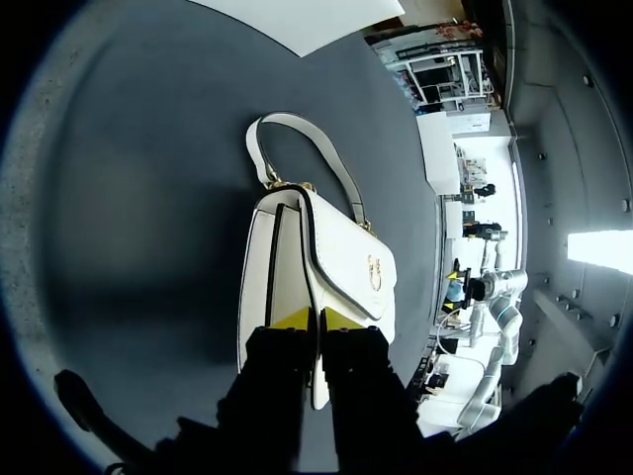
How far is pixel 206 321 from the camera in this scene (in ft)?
0.433

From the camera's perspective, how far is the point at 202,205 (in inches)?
5.25

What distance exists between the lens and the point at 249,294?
13.9cm

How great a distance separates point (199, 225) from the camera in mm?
132

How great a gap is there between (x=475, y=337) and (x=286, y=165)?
230.0cm

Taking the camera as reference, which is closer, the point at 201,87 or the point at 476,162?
the point at 201,87

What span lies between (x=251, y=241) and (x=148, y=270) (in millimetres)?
78

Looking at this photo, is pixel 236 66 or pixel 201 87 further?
pixel 236 66

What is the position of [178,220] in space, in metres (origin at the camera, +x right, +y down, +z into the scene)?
(-0.093, -0.011, 0.120)

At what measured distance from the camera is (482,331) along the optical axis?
4.656ft

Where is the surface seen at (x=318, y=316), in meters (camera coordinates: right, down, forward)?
(0.002, 0.043, 0.107)

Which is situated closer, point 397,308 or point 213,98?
point 213,98

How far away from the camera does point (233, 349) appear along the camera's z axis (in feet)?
0.485

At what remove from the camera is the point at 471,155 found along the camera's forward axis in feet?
12.443

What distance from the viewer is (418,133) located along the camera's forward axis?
764 mm

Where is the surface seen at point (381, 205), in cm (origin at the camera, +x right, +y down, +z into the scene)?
(12.1, -5.7, 37.2)

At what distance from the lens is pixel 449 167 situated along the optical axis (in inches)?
27.43

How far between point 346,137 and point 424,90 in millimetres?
3979

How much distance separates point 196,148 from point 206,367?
16.9 centimetres

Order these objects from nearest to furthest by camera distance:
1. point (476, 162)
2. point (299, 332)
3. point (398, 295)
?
point (299, 332) < point (398, 295) < point (476, 162)

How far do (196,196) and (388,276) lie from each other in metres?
0.179

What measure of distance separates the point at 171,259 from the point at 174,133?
0.293 ft

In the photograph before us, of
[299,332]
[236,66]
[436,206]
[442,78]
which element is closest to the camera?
[299,332]
